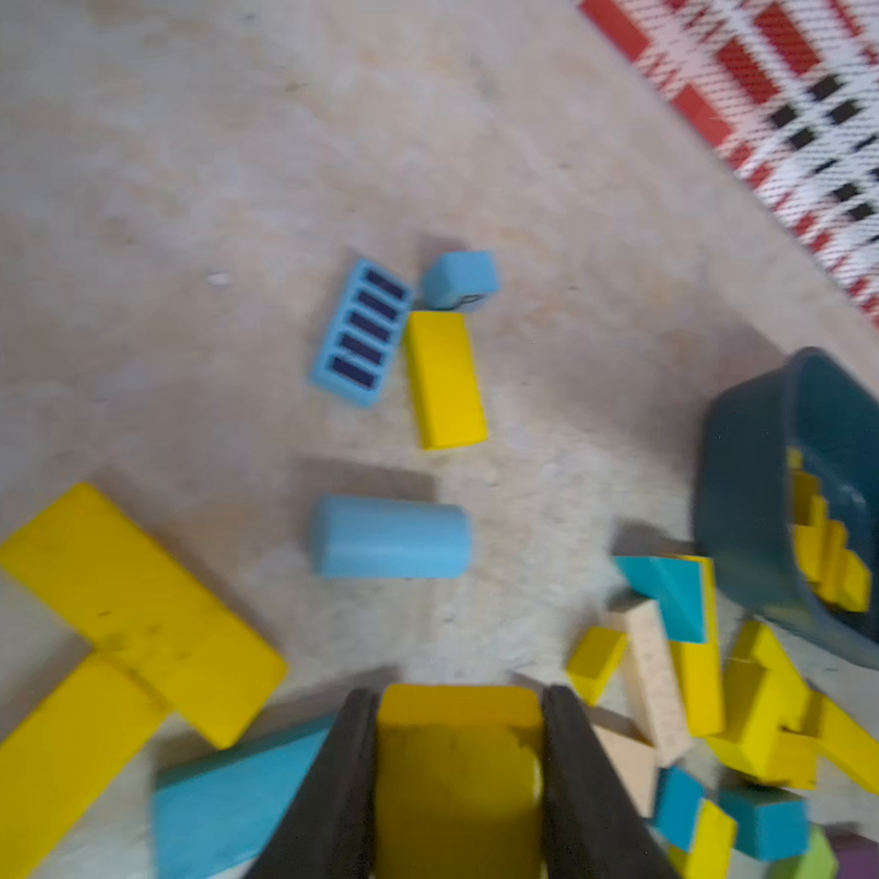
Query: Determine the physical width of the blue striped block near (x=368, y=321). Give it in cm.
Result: 3.0
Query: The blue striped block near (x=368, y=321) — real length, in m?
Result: 0.060
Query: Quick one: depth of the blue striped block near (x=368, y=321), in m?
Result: 0.216
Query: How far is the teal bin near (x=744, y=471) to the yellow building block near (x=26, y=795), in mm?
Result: 339
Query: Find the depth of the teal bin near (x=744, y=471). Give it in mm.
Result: 294
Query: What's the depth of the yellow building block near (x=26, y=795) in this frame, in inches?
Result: 5.4
